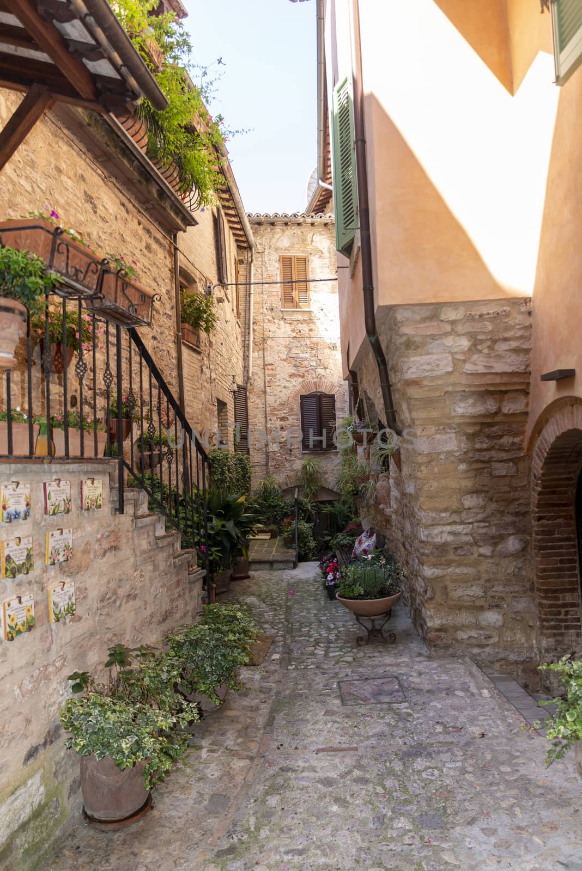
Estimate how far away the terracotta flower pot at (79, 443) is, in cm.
328.5
